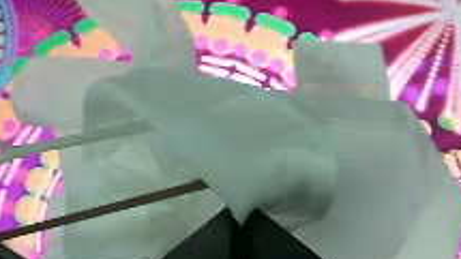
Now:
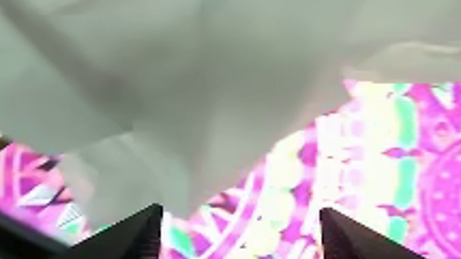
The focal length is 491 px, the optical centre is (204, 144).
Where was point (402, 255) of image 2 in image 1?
on the gripper
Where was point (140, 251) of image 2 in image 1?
on the gripper
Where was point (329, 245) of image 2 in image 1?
on the gripper
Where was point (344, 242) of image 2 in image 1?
on the gripper
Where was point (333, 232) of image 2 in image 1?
on the gripper
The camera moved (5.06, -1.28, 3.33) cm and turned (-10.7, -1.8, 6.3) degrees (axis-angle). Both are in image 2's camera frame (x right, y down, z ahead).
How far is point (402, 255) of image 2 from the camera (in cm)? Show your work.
In image 1: it moves with the camera, so can't triangulate
Estimated depth ~ 12.2 cm
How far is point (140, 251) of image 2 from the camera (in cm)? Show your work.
In image 1: it moves with the camera, so can't triangulate
Estimated depth ~ 14.0 cm
